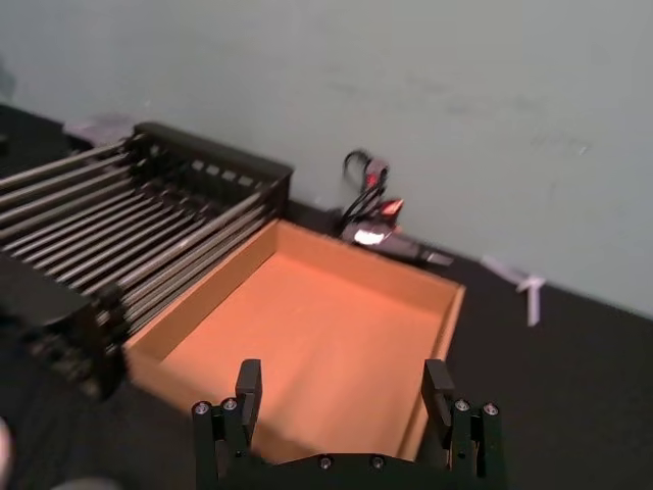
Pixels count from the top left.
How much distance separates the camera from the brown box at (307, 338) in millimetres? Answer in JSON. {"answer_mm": 346}
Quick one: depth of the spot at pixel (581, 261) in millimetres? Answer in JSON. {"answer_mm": 418}
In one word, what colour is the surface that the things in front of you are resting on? Black
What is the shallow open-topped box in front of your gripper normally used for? Holding or storing items
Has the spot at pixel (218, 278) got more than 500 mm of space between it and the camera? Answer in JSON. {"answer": false}
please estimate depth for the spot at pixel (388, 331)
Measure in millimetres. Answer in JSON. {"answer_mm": 364}
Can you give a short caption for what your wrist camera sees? Gripper above an empty open box
